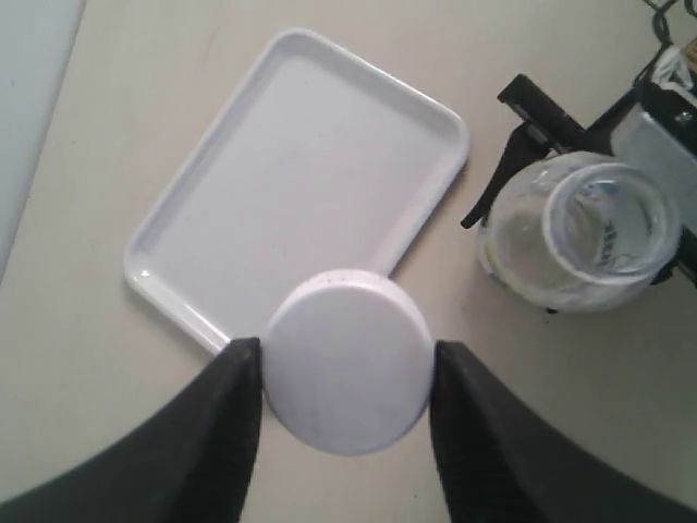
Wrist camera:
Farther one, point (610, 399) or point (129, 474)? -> point (610, 399)
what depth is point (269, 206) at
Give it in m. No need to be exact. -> about 0.43 meters
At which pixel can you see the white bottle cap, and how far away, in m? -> (349, 362), 0.11 meters
